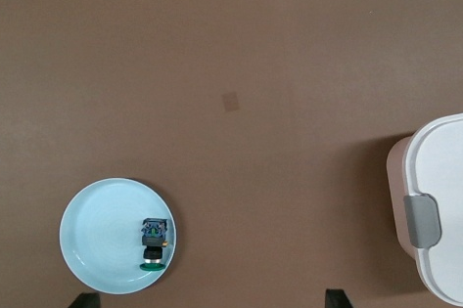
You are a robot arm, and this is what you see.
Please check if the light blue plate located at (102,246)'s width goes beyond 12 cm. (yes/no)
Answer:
yes
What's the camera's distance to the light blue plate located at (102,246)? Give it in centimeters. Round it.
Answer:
61 cm
